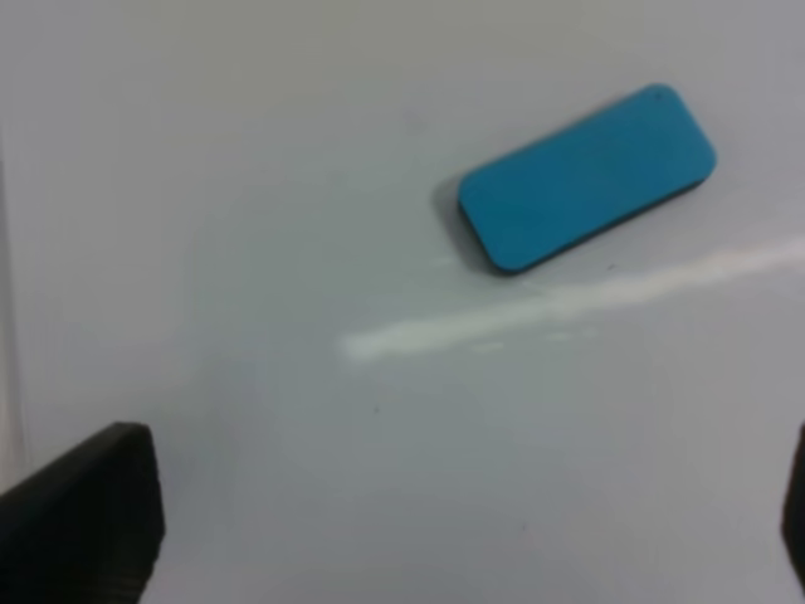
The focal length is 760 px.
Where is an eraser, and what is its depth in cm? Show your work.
Position in the image: (586, 176)
Edge pixels: (473, 233), (695, 123)
Span in the image = √((695 − 473)² + (233 − 123)²) = 248 px
Actual span ≈ 11.3 cm
Distance from the camera = focal length × actual span / span in the image = 760 × 11.3 / 248 = 34.6 cm
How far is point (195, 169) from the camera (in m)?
0.363
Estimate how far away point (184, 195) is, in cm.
36.1
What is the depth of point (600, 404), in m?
0.332
